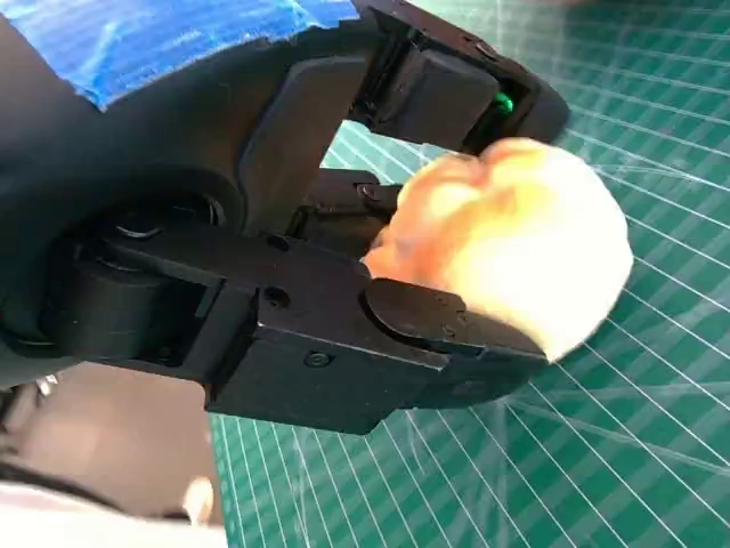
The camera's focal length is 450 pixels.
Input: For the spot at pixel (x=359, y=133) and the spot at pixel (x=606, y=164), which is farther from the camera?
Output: The spot at pixel (x=359, y=133).
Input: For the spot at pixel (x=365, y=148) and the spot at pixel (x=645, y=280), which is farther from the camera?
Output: The spot at pixel (x=365, y=148).
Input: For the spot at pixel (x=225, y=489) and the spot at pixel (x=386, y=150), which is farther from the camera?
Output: The spot at pixel (x=386, y=150).
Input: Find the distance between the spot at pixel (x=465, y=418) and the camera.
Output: ~0.142 m.
